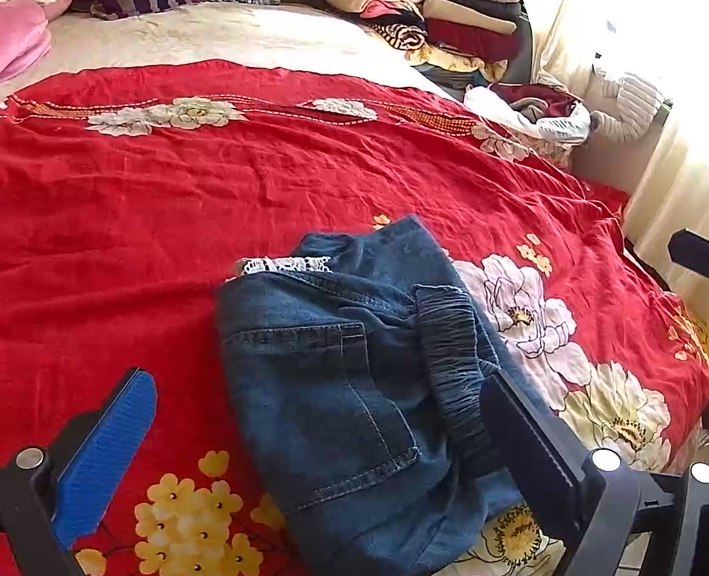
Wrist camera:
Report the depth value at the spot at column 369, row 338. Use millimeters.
222 millimeters
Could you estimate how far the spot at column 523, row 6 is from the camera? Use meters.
1.550 meters
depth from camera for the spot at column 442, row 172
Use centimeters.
50.3 centimeters
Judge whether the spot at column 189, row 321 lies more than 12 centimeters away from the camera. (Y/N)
Y
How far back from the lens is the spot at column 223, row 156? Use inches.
15.4 inches
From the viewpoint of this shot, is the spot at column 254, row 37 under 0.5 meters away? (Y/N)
N
